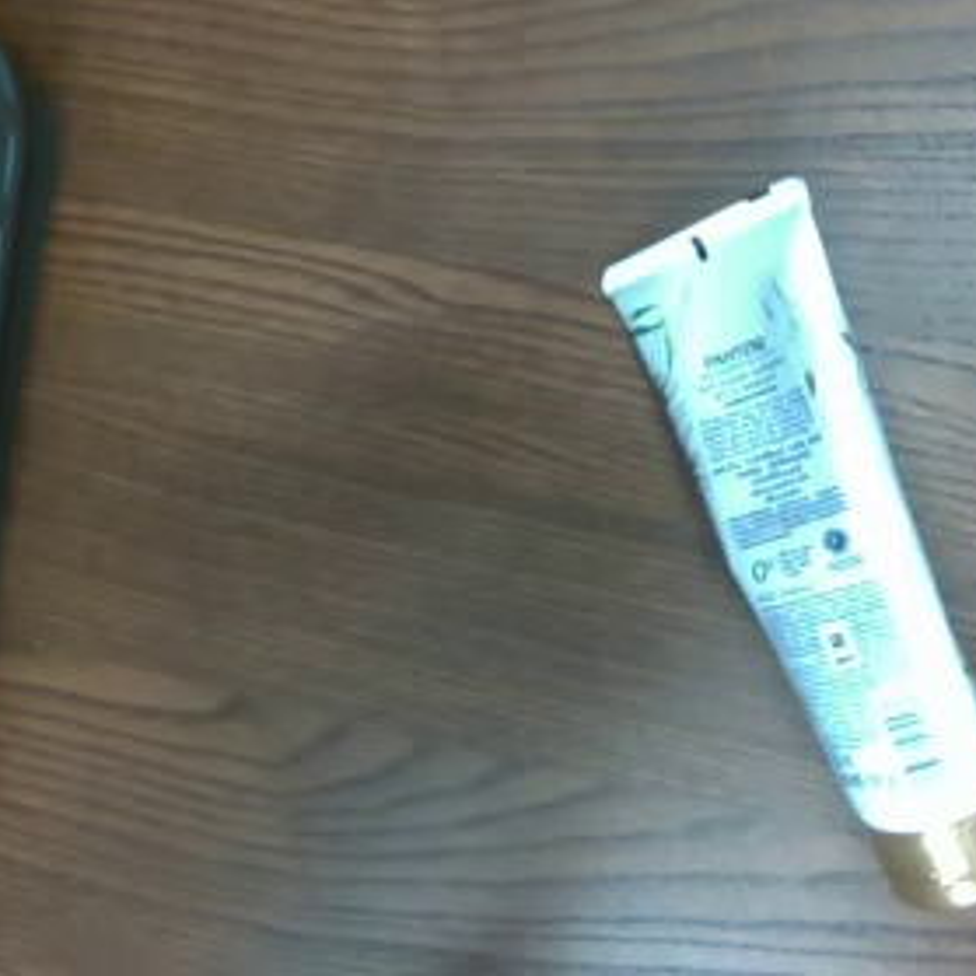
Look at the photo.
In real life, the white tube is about 0.19 m long.
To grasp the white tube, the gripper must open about 0.05 m.
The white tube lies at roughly 0.35 m from the camera.
